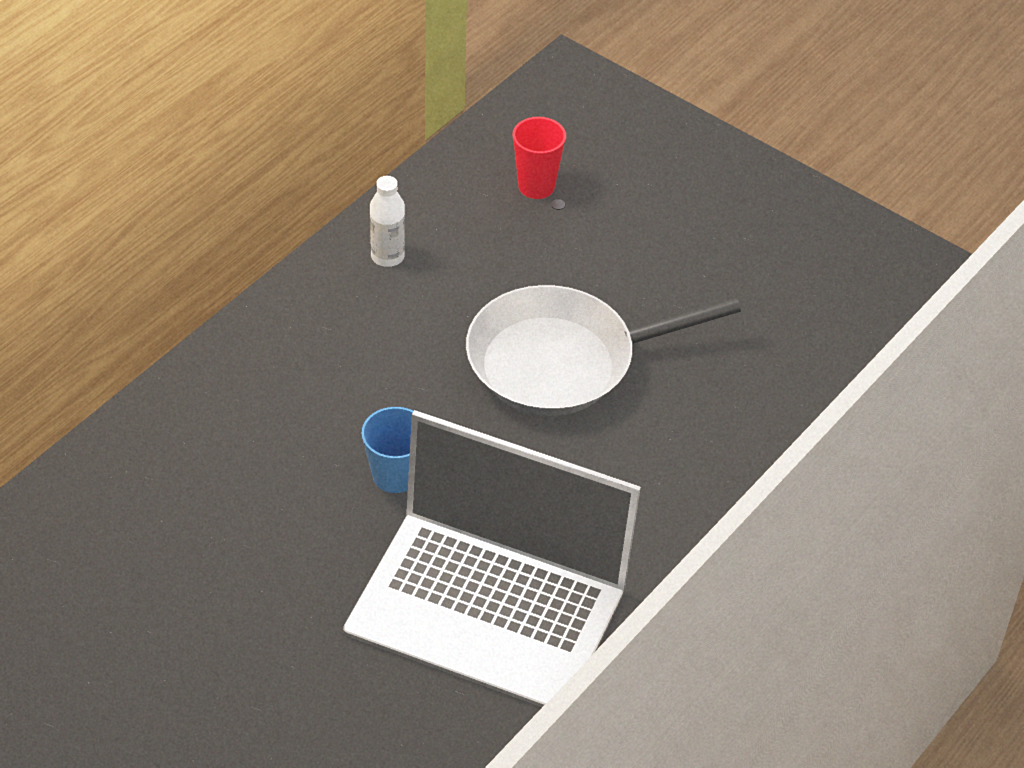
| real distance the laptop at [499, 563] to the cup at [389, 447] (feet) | 0.8 |
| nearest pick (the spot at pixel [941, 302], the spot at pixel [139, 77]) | spot at pixel [941, 302] |
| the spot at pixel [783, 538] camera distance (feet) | 8.8 |
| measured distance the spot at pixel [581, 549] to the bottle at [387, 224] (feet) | 2.1 |
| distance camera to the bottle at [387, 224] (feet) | 11.3 |
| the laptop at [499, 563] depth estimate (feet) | 10.3 |
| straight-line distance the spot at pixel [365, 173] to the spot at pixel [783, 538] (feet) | 5.7 |
